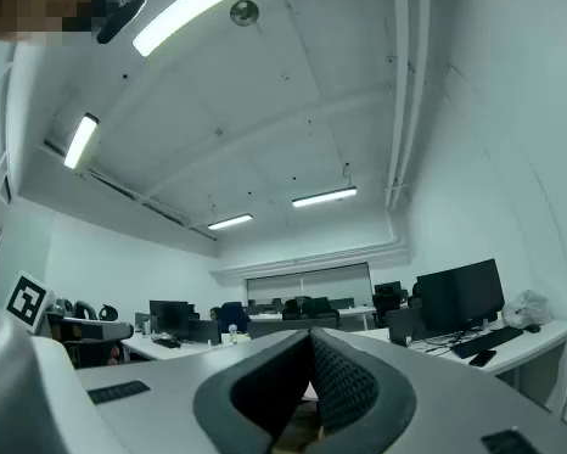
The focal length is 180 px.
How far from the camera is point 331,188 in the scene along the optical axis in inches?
145.89

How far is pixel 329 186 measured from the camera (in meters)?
3.73

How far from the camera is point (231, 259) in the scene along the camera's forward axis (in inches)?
216.51

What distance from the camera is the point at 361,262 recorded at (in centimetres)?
411.4

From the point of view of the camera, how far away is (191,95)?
1989mm

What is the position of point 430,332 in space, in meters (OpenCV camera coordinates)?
(0.974, 0.726, 0.881)

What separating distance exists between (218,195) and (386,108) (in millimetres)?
3619

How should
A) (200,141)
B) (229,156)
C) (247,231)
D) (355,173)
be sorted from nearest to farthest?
(200,141)
(229,156)
(355,173)
(247,231)

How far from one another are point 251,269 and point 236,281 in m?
0.84

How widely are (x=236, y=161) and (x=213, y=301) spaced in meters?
3.92

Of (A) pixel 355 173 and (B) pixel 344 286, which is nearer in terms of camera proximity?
(A) pixel 355 173

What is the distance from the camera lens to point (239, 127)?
251.1cm

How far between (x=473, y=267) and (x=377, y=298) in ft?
7.69

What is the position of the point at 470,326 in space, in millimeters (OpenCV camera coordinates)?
(1227, 673, 736)

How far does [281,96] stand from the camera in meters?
2.08

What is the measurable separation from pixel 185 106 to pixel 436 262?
14.000 ft

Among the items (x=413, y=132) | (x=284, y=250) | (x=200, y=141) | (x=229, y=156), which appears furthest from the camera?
(x=284, y=250)

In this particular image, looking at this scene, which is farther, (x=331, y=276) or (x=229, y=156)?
(x=331, y=276)

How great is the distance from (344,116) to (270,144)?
1.20 m

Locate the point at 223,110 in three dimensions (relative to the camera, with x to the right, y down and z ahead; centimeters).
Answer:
(-84.4, -155.8, 223.8)

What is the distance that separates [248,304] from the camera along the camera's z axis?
5149 millimetres

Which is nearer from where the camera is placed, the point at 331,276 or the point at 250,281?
the point at 331,276

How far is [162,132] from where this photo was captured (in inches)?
96.52
